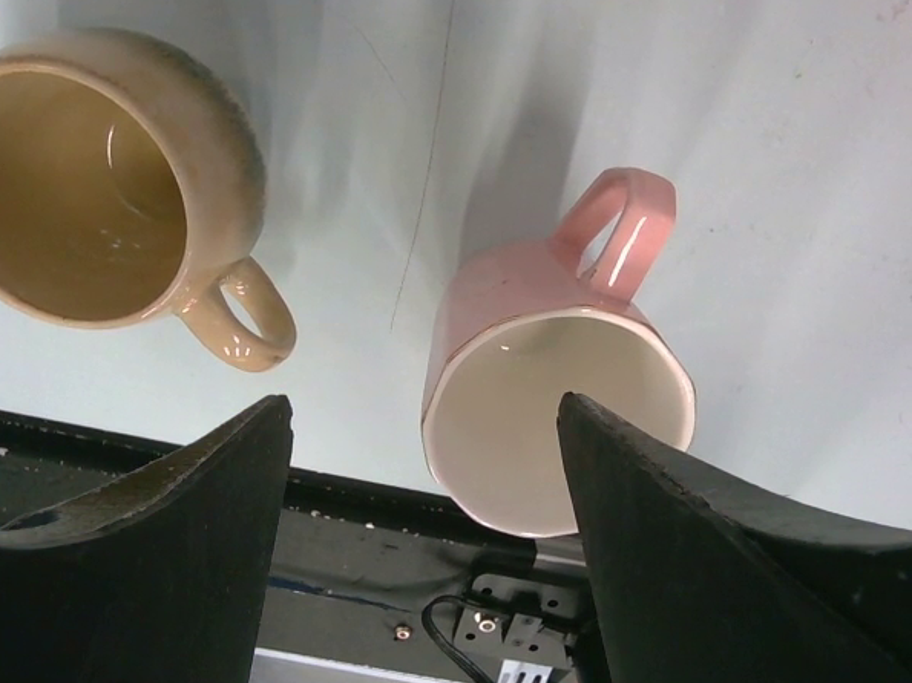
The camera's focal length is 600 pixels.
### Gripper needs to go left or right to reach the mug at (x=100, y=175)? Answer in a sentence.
The side of the gripper that the mug at (x=100, y=175) is on is the left.

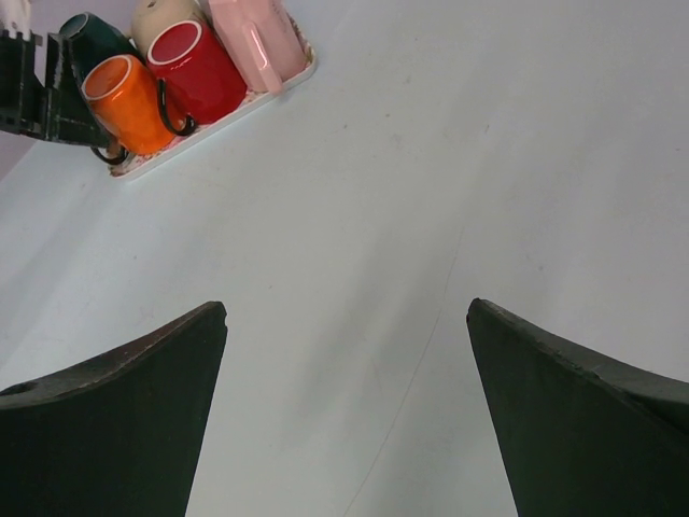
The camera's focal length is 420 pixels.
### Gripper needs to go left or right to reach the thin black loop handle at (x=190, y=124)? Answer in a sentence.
The side of the gripper that the thin black loop handle at (x=190, y=124) is on is the left.

